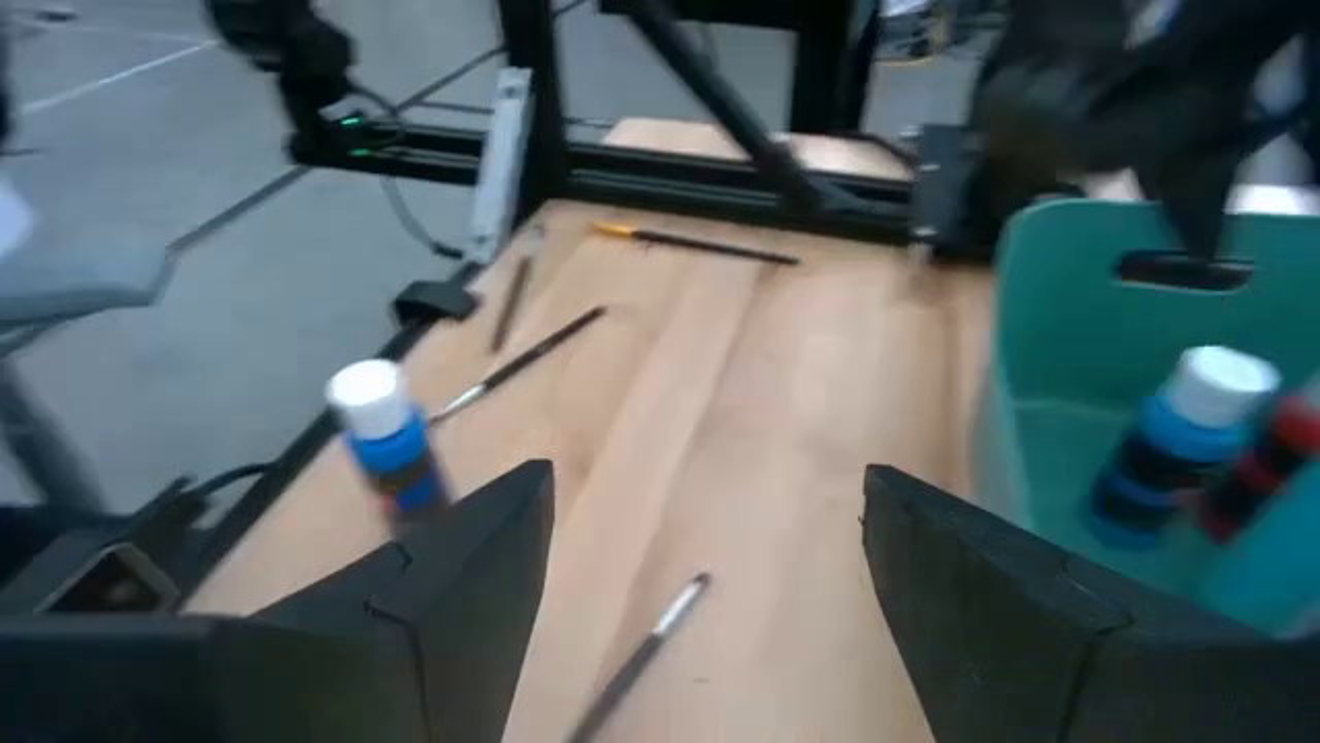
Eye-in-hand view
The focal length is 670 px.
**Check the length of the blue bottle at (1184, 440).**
approximately 10.0 centimeters

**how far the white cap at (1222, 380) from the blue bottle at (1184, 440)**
approximately 2.8 centimeters

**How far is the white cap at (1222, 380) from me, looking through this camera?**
approximately 24.9 centimeters

